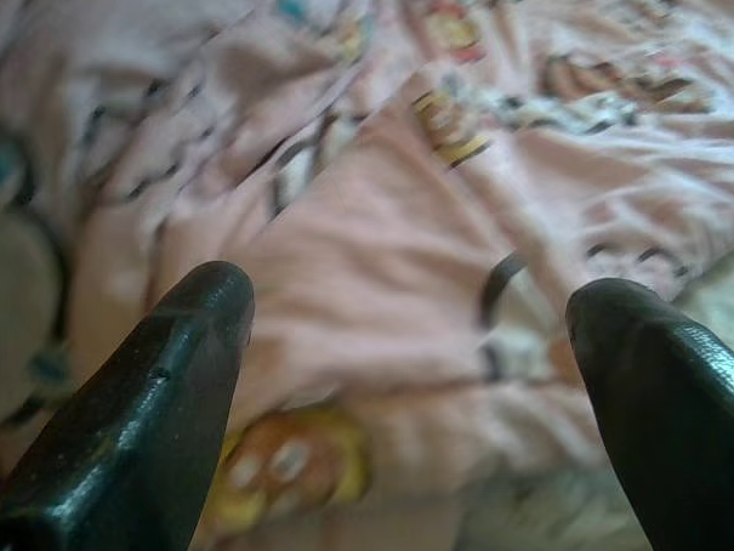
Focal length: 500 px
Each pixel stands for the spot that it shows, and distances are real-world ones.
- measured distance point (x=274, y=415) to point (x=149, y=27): 26.6 cm
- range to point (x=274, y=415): 21.5 cm
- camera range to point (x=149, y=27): 31.7 cm
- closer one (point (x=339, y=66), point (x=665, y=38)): point (x=339, y=66)
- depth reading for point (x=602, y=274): 29.8 cm
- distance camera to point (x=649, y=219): 32.8 cm
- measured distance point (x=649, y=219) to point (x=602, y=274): 6.8 cm
